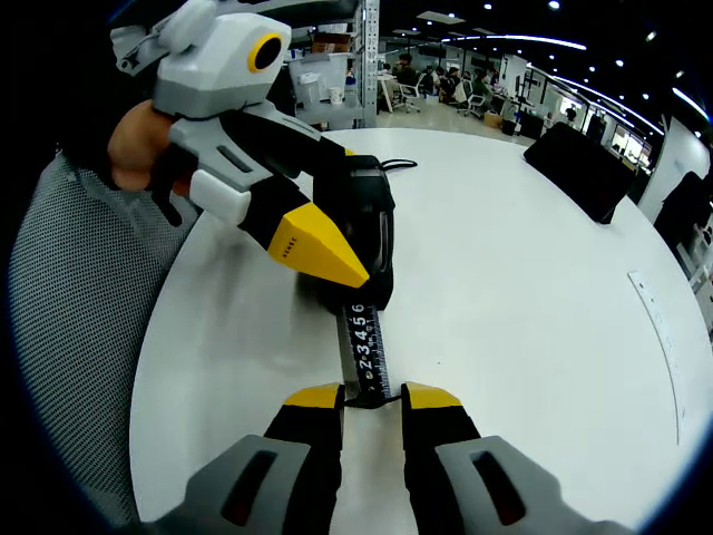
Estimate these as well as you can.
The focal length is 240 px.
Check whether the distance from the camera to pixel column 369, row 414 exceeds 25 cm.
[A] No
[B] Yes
A
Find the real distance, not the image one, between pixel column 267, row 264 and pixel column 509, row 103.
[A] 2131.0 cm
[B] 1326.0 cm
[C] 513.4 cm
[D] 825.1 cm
C
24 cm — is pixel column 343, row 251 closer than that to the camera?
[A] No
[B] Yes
B
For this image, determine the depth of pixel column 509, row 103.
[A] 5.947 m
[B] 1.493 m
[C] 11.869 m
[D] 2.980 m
D
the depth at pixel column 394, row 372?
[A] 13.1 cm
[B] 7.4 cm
A
